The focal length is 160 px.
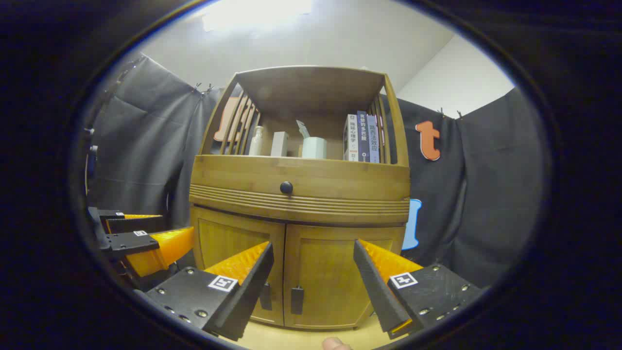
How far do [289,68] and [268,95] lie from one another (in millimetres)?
216

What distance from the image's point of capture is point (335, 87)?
0.576 metres

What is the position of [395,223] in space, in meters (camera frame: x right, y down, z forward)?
(0.196, 0.119, 0.315)

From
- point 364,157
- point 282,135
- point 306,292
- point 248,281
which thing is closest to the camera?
point 248,281

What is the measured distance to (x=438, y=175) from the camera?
0.709 m

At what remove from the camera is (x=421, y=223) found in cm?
68.4

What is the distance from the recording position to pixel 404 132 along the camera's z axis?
37.1 cm

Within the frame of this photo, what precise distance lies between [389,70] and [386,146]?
185.6 centimetres

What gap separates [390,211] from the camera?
31.3cm

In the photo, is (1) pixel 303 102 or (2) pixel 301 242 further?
(1) pixel 303 102

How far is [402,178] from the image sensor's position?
0.326m

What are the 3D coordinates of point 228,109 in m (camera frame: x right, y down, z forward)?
(-0.520, -0.488, 0.772)

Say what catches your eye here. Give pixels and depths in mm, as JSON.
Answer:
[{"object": "dark round knob", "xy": [286, 187], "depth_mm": 318}]

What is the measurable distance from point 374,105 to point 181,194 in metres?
1.204

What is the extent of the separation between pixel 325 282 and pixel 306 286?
5.0 centimetres

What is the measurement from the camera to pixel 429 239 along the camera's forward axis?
664 millimetres

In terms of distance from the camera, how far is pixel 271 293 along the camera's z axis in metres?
0.296

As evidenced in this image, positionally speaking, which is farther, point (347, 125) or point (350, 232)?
point (347, 125)
